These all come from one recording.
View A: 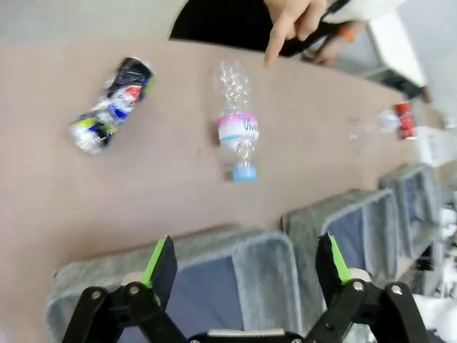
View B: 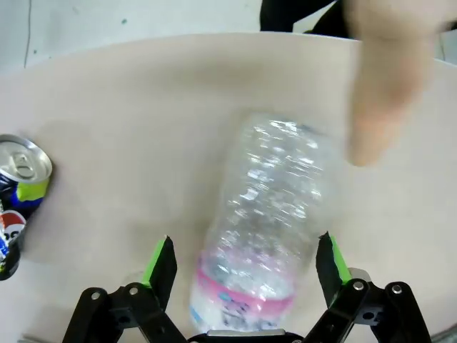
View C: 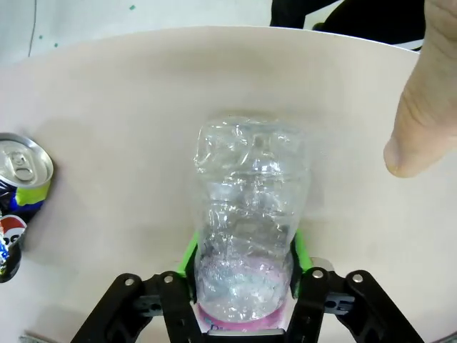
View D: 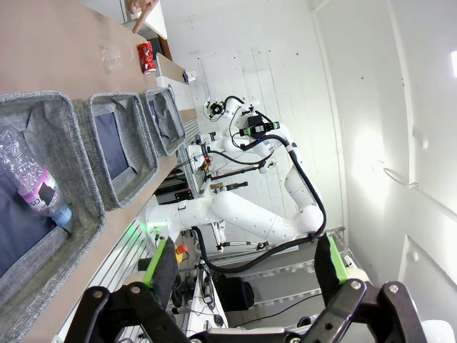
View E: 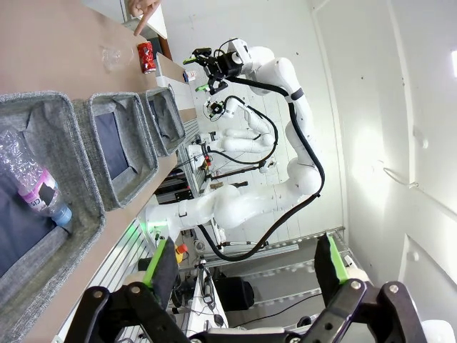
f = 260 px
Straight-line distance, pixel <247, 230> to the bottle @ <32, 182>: 144.5 in.
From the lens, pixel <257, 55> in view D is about 132.1 in away.
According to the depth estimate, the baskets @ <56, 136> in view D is 13.2 in from the camera.
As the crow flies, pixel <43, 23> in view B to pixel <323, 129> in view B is 58.0 in.
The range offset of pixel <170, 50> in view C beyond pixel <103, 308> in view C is 1.8 in.
